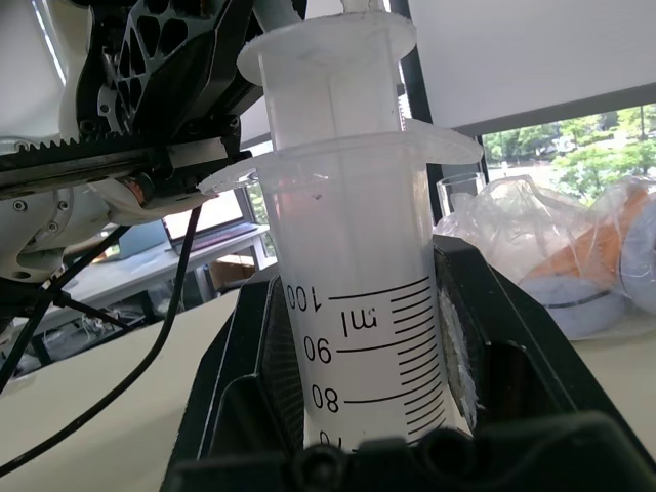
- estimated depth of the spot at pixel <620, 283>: 25.8 cm
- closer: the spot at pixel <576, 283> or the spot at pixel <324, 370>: The spot at pixel <324, 370>
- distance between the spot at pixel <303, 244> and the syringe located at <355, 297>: 1.4 cm
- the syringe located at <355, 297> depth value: 7.5 cm
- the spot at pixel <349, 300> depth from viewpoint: 7.5 cm
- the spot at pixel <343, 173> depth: 7.2 cm
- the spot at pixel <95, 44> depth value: 11.1 cm
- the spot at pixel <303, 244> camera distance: 7.6 cm
